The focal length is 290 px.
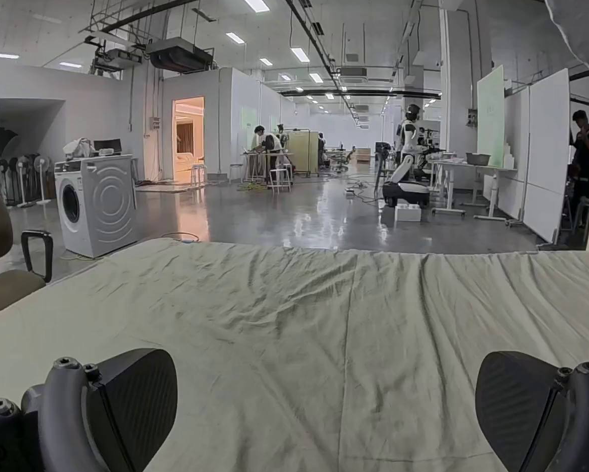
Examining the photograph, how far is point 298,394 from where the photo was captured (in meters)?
0.406

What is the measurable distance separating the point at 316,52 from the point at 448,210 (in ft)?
19.506

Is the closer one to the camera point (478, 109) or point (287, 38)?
point (478, 109)

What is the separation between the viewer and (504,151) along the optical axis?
293.5 centimetres

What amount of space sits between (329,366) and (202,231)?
3.191 metres

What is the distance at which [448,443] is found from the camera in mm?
281

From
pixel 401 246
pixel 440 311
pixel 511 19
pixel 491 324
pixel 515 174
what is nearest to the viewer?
pixel 491 324

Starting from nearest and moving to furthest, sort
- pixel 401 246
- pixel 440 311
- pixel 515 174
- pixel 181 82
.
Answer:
pixel 440 311, pixel 401 246, pixel 515 174, pixel 181 82

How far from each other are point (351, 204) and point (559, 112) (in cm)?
322.7

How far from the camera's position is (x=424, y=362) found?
1.459 feet

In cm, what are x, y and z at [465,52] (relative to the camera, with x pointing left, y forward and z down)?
(-347.1, 438.1, -380.7)

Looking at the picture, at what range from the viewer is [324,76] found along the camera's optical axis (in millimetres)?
7093

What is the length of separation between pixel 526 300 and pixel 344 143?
6911 mm

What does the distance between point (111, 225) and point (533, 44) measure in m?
8.977

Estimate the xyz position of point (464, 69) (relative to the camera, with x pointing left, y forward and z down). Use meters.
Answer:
(-3.422, 4.508, -3.409)

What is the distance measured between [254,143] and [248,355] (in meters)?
7.272

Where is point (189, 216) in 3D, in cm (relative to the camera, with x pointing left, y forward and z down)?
(156.3, 409.2, -27.2)

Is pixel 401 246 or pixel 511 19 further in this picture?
pixel 511 19

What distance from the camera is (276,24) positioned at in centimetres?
593.2

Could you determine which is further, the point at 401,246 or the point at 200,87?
the point at 200,87

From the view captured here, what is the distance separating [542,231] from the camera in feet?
7.359

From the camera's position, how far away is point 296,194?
5.436 m

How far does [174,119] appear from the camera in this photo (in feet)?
22.751
